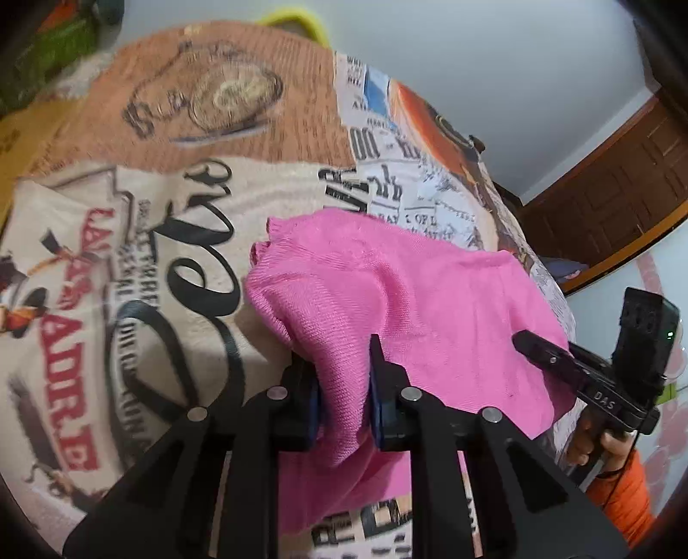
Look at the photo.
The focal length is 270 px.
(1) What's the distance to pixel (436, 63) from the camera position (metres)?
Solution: 0.919m
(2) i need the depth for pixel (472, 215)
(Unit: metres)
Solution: 0.265m
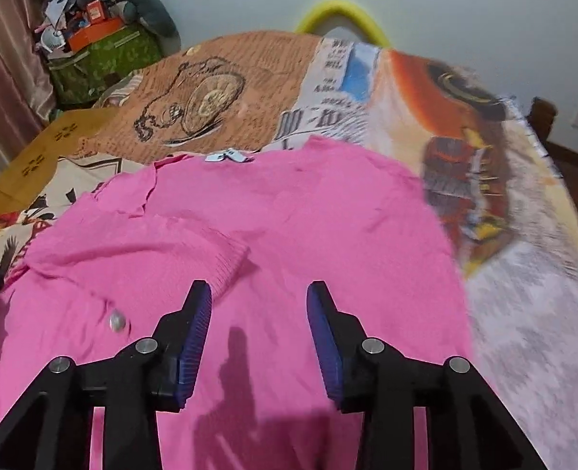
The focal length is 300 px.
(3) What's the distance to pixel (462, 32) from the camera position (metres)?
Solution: 0.841m
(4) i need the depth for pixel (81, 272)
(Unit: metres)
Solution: 0.199m
